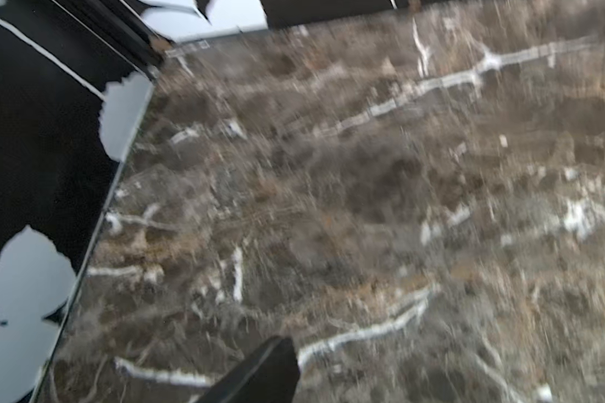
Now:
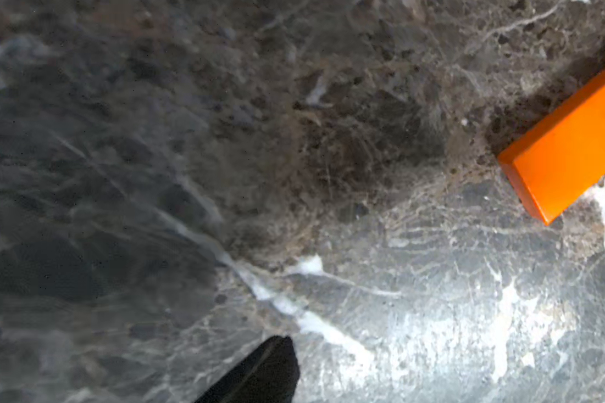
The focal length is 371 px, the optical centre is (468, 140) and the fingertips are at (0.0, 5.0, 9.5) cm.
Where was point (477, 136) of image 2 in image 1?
out of view
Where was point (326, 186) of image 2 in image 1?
[546, 342]
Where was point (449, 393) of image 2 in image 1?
out of view
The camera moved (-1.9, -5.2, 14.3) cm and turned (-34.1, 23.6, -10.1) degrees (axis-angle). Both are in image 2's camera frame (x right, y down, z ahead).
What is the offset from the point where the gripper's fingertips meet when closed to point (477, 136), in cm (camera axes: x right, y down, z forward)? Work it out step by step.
In image 1: out of view, so can't triangulate
Depth ~ 14.4 cm
Right of the camera = (x - centre x) * depth / focal length = (477 - 468) * 14.4 / 371 = 0.3 cm
Down from the camera = (y - centre y) * depth / focal length = (136 - 140) * 14.4 / 371 = -0.2 cm
From the fingertips = (right, down, depth) - fingertips = (0.3, -0.2, 14.4) - (0.0, 5.0, 9.5) = (0.3, -5.2, 4.9) cm
Between the fingers? no
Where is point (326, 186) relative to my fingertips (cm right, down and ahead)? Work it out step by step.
In image 1: (546, 342)
Lens distortion: small, but non-square pixels can throw off triangulation
Depth ~ 12.6 cm
Right of the camera = (x - centre x) * depth / focal length = (326 - 468) * 12.6 / 371 = -4.8 cm
Down from the camera = (y - centre y) * depth / focal length = (186 - 140) * 12.6 / 371 = 1.6 cm
From the fingertips = (right, down, depth) - fingertips = (-4.8, 1.6, 12.6) - (0.0, 5.0, 9.5) = (-4.8, -3.4, 3.1) cm
Between the fingers? no
